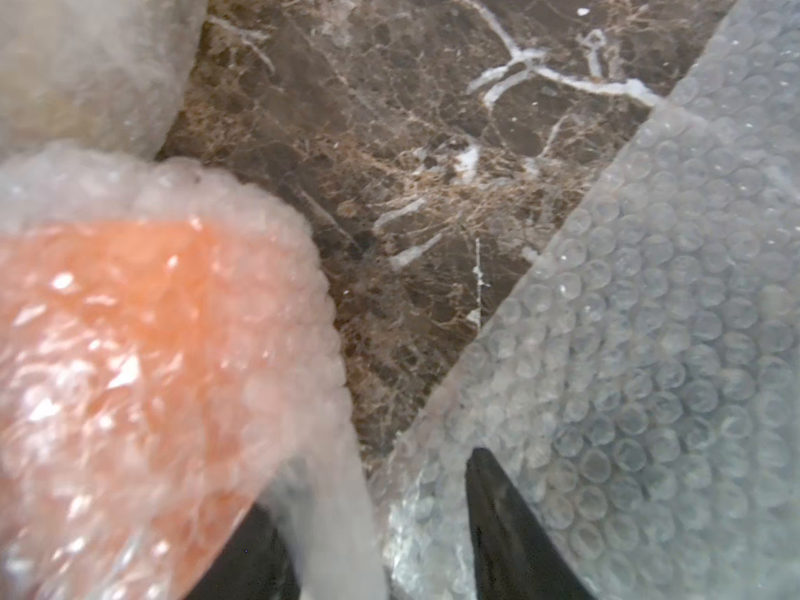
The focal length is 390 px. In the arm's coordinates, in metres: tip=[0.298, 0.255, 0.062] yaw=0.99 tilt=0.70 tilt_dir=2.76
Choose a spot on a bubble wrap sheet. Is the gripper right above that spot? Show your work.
Bubble wrap sheet: at (696, 386)
Where the gripper would land: (410, 429)
Error right in the picture ~ 0.094 m
Error up in the picture ~ 0.017 m
Picture right, in the arm's axes = (cos(yaw), sin(yaw)) = (cos(0.99), sin(0.99)) = (0.549, 0.836)
Picture up, in the arm's axes = (-sin(yaw), cos(yaw)) = (-0.836, 0.549)
Move = error right * picture right + error up * picture up = 0.094 * (0.549, 0.836) + 0.017 * (-0.836, 0.549) = (0.037, 0.088) m
Target = tip + move = (0.298, 0.255) + (0.037, 0.088) = (0.335, 0.343) m
Length of the move = sqrt(0.037**2 + 0.088**2) = 0.095 m
Lined up (within 0.02 m)? 0.095 >= 0.02, so no
